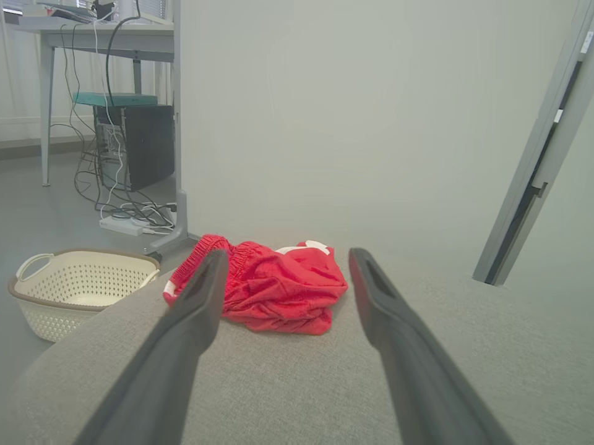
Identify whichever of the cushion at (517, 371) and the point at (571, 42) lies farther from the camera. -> point at (571, 42)
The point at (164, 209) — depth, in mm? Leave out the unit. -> 1630
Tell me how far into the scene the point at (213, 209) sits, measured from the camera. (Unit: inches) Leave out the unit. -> 41
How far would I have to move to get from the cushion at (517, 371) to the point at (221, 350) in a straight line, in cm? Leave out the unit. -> 29
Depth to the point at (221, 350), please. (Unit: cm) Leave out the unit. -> 27
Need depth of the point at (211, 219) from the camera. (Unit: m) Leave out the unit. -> 1.07
